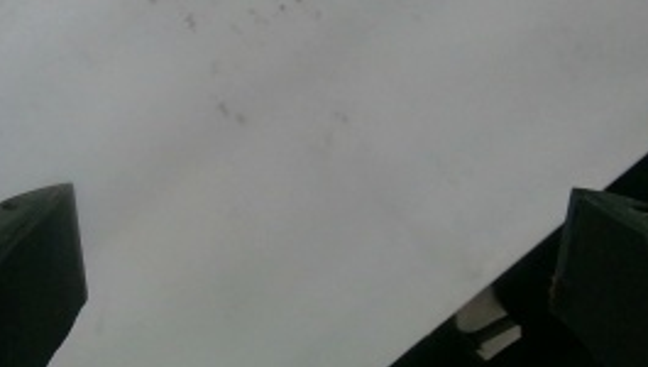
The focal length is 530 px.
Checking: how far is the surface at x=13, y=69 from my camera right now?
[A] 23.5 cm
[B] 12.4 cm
[A] 23.5 cm
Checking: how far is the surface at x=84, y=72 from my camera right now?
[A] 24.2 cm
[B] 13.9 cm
[A] 24.2 cm
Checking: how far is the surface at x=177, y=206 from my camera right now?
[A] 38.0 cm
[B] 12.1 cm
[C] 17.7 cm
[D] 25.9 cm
[D] 25.9 cm
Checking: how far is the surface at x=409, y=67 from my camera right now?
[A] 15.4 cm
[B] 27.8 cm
[B] 27.8 cm
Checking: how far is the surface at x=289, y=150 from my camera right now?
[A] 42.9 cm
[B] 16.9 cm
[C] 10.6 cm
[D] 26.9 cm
[D] 26.9 cm
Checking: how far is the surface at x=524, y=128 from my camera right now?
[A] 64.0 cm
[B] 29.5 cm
[B] 29.5 cm
